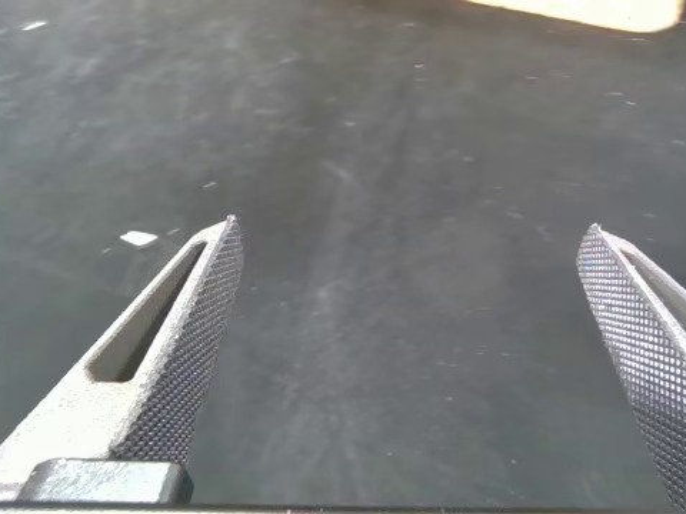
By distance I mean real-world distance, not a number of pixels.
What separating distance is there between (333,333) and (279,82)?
210 millimetres

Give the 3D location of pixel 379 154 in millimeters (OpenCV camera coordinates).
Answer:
(28, -78, 354)

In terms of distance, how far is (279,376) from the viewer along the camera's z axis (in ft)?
1.03

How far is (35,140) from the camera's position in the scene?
39.1 centimetres

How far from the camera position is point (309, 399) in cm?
30.8

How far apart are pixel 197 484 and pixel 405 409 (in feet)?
0.47

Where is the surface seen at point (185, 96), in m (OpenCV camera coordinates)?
(-0.128, -0.131, 0.388)

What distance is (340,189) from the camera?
34.9 cm

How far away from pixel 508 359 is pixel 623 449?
88mm

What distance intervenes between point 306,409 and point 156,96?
0.913 feet

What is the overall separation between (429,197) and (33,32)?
1.241 ft

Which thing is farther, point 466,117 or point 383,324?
point 466,117

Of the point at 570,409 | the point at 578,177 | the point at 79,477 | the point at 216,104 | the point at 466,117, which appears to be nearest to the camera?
the point at 79,477

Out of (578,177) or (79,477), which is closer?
(79,477)

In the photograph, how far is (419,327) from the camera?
1.024 feet

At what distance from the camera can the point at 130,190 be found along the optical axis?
1.210ft

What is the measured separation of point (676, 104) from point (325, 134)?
0.890 feet

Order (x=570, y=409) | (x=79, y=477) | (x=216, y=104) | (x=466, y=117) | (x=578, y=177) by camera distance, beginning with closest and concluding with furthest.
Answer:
1. (x=79, y=477)
2. (x=570, y=409)
3. (x=578, y=177)
4. (x=466, y=117)
5. (x=216, y=104)

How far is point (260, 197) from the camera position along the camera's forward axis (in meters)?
0.35

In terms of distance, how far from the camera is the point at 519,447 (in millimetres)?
283

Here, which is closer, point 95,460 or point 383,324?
point 95,460

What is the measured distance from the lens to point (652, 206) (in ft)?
1.03

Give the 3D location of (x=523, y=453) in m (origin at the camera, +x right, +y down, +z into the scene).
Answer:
(0.114, 0.124, 0.282)
